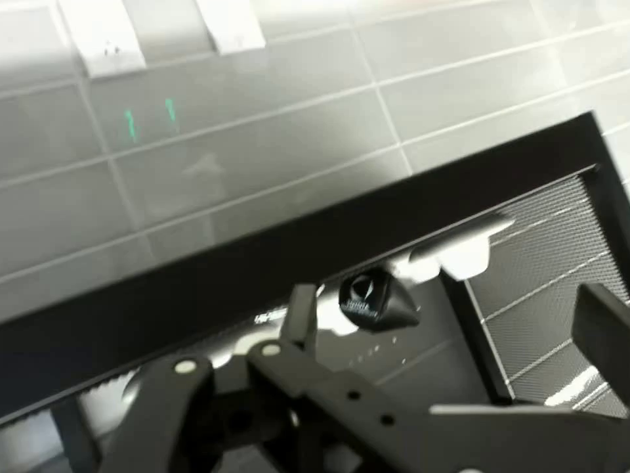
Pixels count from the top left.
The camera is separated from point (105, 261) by 38.5 centimeters.
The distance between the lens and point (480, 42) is 53.5 centimeters.
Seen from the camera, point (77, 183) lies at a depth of 38.7 centimeters.
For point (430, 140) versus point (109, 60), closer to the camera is point (109, 60).
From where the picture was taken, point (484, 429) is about 8.8 centimeters away.
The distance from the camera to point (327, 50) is 47.0 centimeters.
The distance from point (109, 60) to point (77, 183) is 10.5 centimeters.
